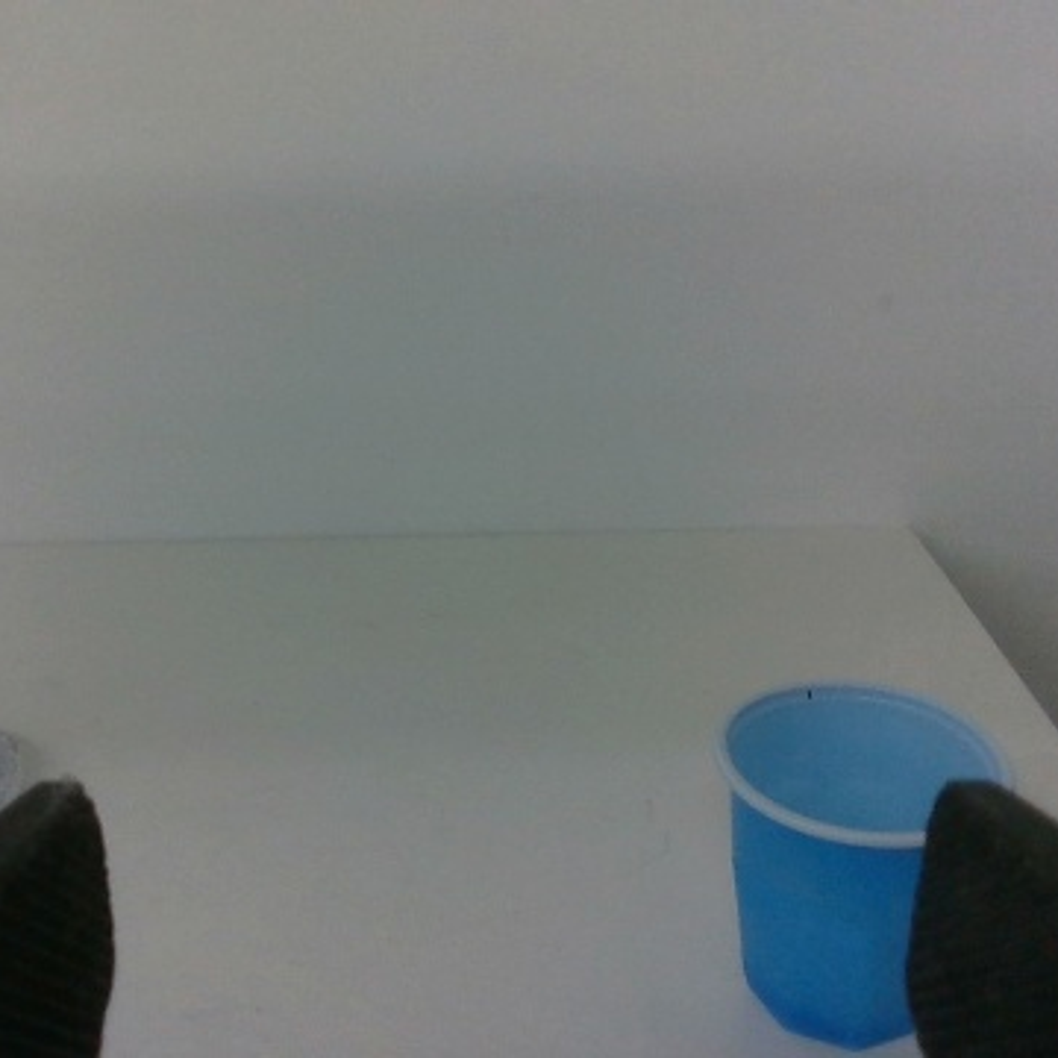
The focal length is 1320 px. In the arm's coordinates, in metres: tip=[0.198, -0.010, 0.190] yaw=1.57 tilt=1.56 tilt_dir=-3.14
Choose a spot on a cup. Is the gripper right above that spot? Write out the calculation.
Cup: pixel (839, 753)
Going straight down, the gripper lands: below the image
Error right in the image: about 0.096 m
Error up in the image: about 0.219 m
Image right, in the arm's axes = (cos(yaw), sin(yaw)) = (cos(1.57), sin(1.57)) = (0.001, 1.000)
Image up, in the arm's axes = (-sin(yaw), cos(yaw)) = (-1.000, 0.001)
Move = error right * image right + error up * image up = 0.096 * (0.001, 1.000) + 0.219 * (-1.000, 0.001) = (-0.219, 0.096) m
Goal = tip + move = (0.198, -0.010) + (-0.219, 0.096) = (-0.021, 0.086) m
Distance to move = sqrt((-0.219)^2 + 0.096^2) = 0.239 m
Lined up (within 0.02 m)? 0.239 >= 0.02, so no
